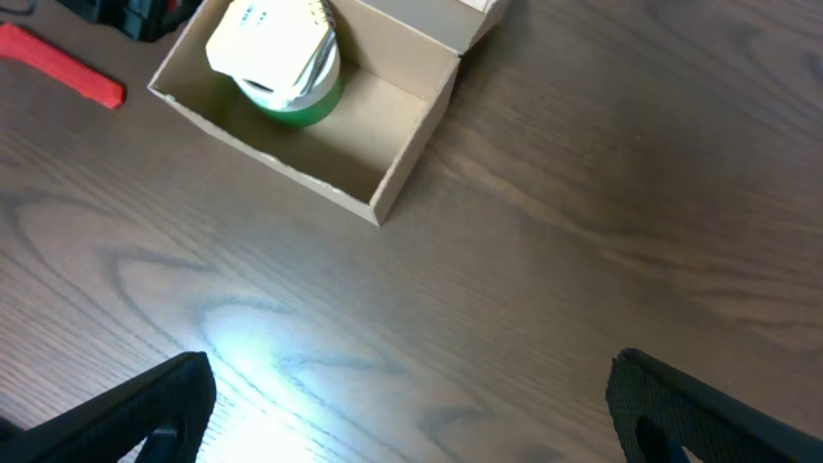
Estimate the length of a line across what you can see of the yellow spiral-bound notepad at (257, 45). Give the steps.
True size ≈ 8.8 cm
Edges: (207, 45), (323, 45)
Size in pixels = 323 - 207 = 116 px
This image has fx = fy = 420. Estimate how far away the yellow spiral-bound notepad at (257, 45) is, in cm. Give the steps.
Distance = focal length * true size / size in pixels = 420 * 8.8 / 116 = 31.9 cm
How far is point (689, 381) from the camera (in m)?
0.074
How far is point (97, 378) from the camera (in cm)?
37.3
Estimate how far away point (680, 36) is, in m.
0.421
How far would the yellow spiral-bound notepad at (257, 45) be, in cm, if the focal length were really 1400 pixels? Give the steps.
Distance = focal length * true size / size in pixels = 1400 * 8.8 / 116 = 106.2 cm
